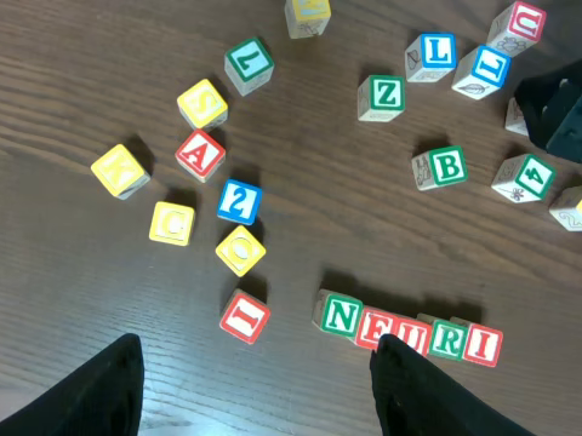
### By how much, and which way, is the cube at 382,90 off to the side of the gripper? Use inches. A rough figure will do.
right by 4 inches

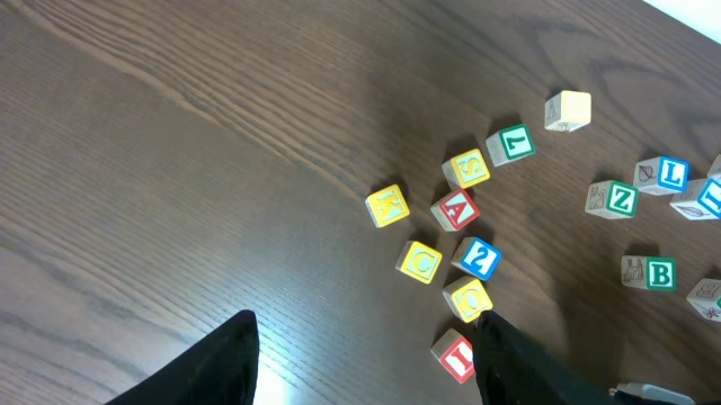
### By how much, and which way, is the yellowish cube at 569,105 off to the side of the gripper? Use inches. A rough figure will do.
right by 8 inches

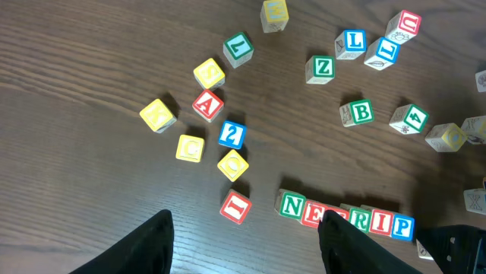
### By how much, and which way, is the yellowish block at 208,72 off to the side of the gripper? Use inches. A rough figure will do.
left by 2 inches

